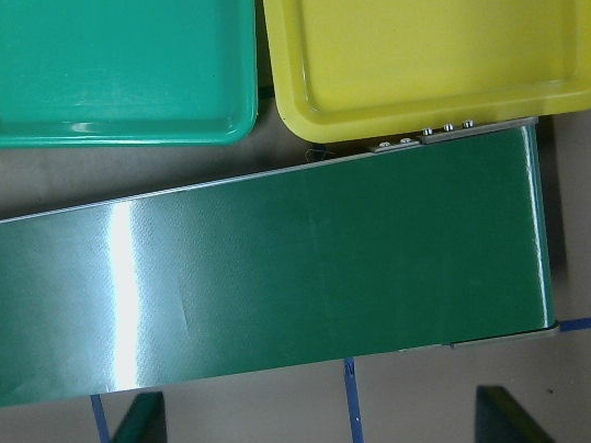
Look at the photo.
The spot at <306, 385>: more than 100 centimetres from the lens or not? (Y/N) N
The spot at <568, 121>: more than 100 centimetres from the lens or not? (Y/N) N
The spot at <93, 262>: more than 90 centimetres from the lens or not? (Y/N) N
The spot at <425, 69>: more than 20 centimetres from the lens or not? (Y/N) Y
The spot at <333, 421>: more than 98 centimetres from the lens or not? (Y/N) N
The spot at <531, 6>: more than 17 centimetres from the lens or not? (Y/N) Y
